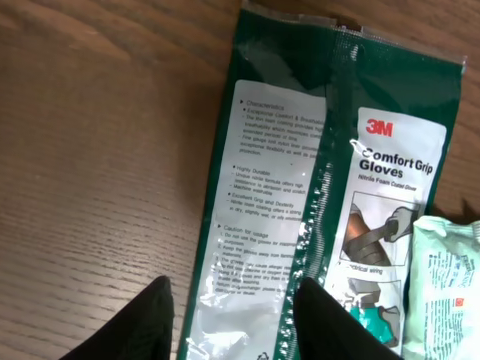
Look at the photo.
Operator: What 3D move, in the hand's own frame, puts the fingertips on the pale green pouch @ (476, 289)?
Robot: right: 0.141m, down: 0.064m and forward: 0.067m
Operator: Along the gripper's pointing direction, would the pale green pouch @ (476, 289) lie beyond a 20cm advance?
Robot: no
